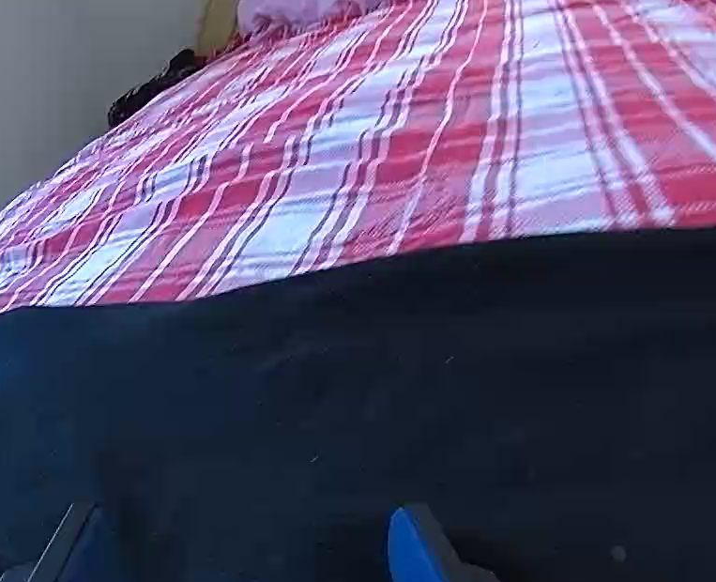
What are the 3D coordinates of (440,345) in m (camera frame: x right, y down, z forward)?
(0.025, 0.016, 0.174)

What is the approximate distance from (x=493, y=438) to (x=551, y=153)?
0.720ft

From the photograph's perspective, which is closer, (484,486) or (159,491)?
(484,486)

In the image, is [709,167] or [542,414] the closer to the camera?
[542,414]

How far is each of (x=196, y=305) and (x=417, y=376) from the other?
0.119 meters

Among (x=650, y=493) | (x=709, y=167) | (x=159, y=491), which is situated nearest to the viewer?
(x=650, y=493)

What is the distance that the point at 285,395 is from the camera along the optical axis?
18.6cm

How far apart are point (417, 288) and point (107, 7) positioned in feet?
7.374

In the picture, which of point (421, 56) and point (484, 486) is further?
point (421, 56)

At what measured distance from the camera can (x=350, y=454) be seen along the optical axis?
156 mm

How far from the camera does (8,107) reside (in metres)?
1.634

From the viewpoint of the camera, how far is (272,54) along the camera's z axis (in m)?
1.088

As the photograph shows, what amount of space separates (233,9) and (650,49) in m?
1.689

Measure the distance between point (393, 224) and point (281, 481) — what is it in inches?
6.93

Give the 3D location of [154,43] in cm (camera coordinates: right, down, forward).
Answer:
(-72.6, -96.5, 196.3)

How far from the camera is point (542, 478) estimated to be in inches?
4.95

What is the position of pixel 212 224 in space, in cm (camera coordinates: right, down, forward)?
(-10.1, -4.8, 39.6)

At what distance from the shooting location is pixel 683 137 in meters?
0.265

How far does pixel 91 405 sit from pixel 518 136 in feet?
0.959

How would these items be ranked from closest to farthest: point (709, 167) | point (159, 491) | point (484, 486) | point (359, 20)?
point (484, 486) < point (159, 491) < point (709, 167) < point (359, 20)

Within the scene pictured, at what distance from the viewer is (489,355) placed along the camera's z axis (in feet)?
0.534

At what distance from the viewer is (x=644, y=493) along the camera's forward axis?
4.38 inches

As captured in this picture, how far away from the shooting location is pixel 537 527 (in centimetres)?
11.7
